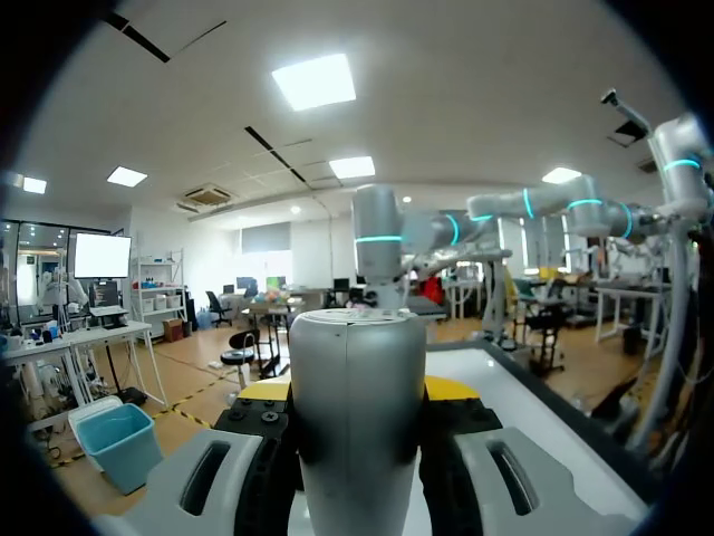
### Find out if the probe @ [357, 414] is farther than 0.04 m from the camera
yes

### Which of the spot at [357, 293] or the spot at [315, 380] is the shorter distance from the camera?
the spot at [315, 380]

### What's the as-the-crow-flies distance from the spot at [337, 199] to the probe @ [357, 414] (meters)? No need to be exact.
4.7 m

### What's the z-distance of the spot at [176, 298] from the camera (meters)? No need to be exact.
3.6 m

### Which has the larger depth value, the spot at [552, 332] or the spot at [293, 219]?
the spot at [293, 219]

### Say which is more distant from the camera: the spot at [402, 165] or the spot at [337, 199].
the spot at [337, 199]

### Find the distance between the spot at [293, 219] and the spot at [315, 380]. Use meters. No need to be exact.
5.3 m

